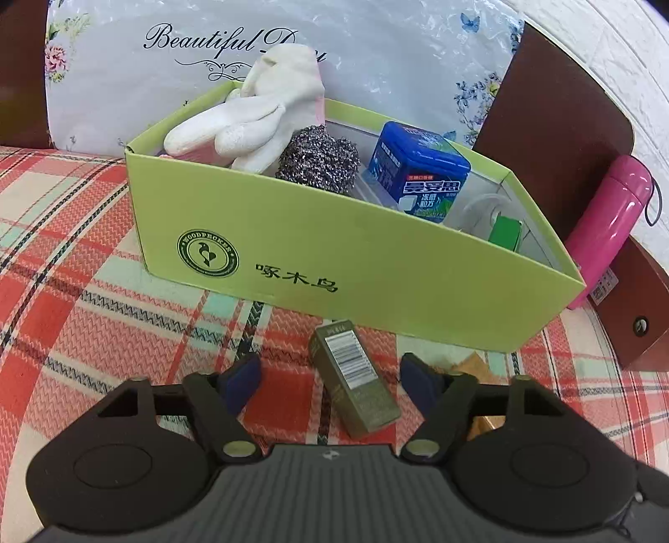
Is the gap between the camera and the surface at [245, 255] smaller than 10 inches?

Yep

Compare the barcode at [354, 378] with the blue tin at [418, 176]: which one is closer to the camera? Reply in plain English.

Weighing the barcode at [354, 378] against the blue tin at [418, 176] for camera distance, the nearer is the barcode.

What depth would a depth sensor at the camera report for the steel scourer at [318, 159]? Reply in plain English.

The steel scourer at [318, 159] sits 6.2 inches from the camera.

